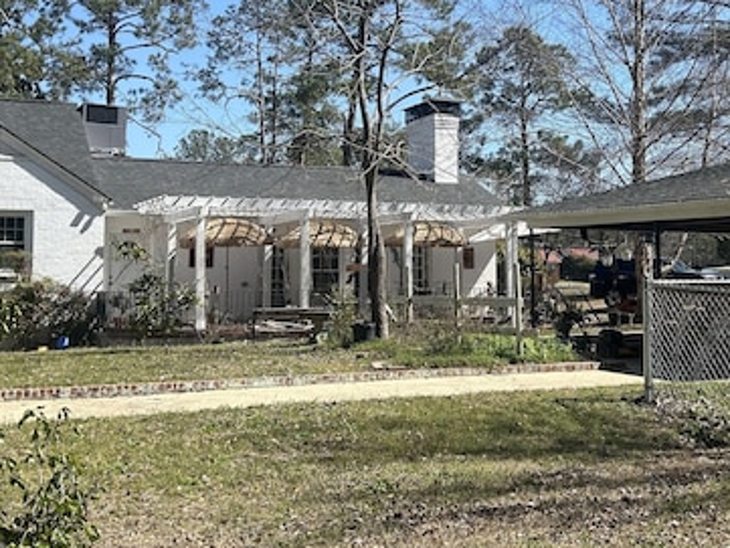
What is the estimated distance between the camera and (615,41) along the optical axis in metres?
22.6

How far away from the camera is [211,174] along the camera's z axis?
81.9ft

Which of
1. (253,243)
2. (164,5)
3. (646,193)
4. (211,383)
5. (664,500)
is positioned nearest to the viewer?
(664,500)

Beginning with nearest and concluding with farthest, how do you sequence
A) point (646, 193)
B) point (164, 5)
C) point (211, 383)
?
point (211, 383) → point (646, 193) → point (164, 5)

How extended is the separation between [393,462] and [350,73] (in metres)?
12.0

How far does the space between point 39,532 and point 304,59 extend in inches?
672

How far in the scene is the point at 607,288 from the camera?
24628mm

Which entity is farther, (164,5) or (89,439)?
(164,5)

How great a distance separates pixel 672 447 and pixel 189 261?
56.5 feet

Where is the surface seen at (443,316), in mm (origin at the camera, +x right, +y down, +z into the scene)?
(1896, 1005, 22765)

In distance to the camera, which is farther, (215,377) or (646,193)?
(646,193)

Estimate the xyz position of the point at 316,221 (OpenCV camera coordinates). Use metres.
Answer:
(-1.13, -1.27, 23.00)

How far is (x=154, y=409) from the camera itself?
1062 cm

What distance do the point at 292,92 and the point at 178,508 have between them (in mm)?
33202

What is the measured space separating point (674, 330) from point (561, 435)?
2892 millimetres

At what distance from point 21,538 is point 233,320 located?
18.3 m

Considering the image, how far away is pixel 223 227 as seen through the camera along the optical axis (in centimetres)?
2228

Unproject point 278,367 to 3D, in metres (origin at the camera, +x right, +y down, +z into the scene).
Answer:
(-1.21, 1.31, 13.96)

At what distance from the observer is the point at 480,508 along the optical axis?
6.20 meters

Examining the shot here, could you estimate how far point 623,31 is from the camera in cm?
2232

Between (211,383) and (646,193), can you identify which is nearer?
(211,383)

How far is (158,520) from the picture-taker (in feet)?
20.6

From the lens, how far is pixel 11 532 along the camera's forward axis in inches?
161
